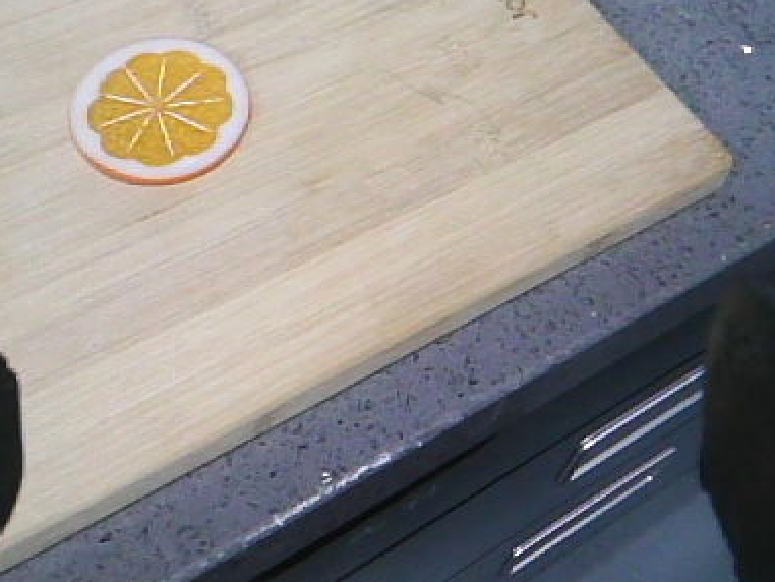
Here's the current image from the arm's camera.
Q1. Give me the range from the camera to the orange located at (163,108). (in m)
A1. 0.326

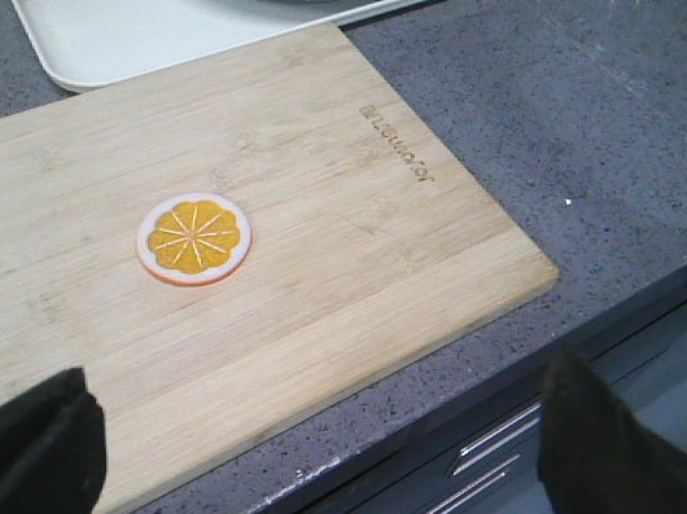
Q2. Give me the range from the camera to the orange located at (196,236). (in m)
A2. 0.326

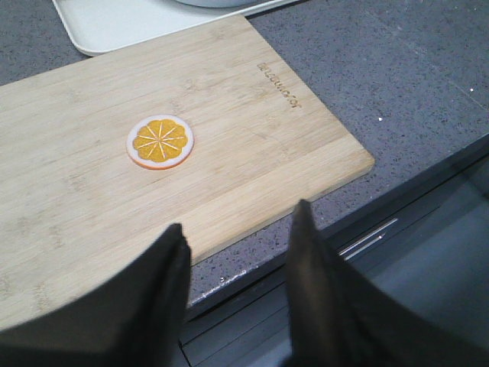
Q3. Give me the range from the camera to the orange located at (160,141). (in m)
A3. 0.326

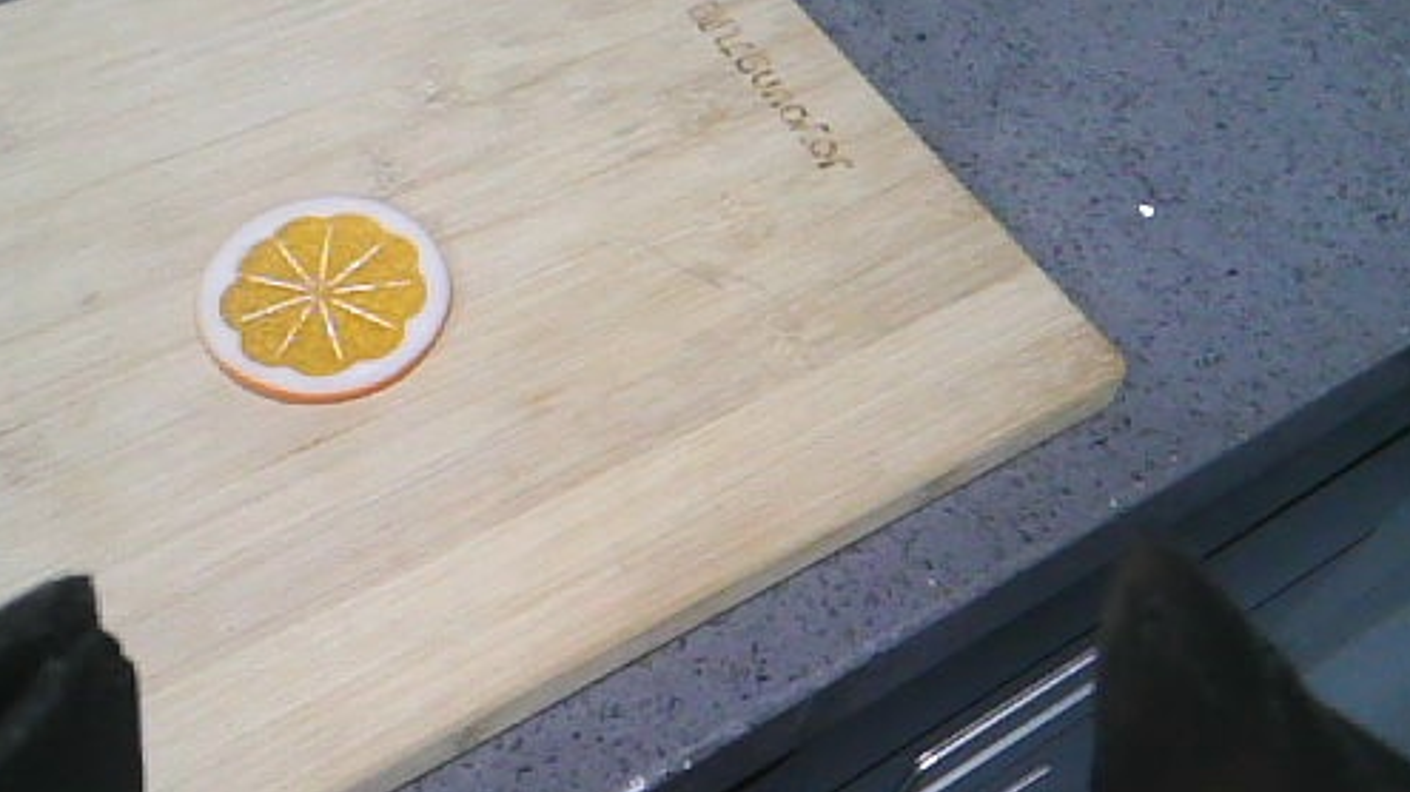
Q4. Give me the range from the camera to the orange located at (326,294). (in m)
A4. 0.325

